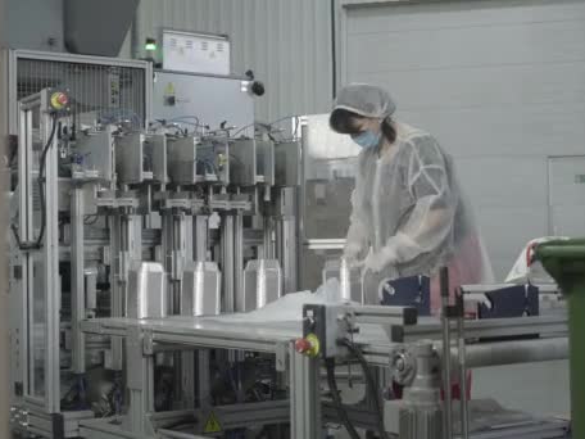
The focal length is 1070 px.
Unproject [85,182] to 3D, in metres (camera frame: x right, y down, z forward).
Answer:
(-0.91, -0.16, 4.75)

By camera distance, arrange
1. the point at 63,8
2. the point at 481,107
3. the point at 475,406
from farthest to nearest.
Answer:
the point at 481,107 > the point at 63,8 > the point at 475,406

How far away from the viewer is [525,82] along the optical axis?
7484 millimetres

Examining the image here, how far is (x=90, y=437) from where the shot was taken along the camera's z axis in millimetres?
4407

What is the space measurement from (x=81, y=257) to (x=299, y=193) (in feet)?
3.74

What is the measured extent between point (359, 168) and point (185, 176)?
0.80 metres

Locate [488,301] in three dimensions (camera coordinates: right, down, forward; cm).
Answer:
(61, 25, 331)

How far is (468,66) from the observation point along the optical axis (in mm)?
7622

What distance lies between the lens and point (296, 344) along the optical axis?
3.12 metres

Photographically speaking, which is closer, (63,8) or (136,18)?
(63,8)

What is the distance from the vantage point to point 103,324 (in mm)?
4496

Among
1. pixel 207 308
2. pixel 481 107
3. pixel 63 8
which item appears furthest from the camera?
pixel 481 107

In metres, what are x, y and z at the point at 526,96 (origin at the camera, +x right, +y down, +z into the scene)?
(1.64, -0.86, 7.48)

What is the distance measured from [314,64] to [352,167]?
251 cm

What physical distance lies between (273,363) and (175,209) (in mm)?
861

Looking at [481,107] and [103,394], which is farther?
[481,107]

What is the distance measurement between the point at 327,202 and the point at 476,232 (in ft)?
2.96

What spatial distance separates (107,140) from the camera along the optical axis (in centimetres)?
475

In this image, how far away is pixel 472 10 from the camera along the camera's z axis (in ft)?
24.9

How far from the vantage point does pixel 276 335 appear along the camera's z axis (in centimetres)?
340

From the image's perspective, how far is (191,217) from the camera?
5008 millimetres

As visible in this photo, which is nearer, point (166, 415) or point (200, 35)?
point (166, 415)

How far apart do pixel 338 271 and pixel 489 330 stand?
5.54 feet
